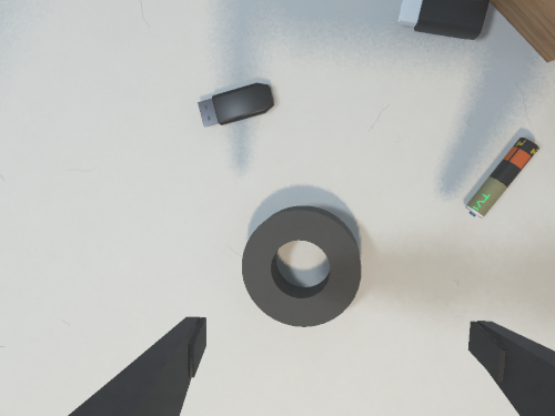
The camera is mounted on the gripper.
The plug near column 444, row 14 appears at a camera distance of 19.9 centimetres.
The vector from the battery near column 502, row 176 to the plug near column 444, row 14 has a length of 8.4 centimetres.
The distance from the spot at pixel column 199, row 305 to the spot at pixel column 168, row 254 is 3.7 centimetres.
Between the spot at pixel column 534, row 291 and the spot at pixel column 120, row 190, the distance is 24.2 centimetres.
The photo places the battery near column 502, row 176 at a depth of 20.9 centimetres.
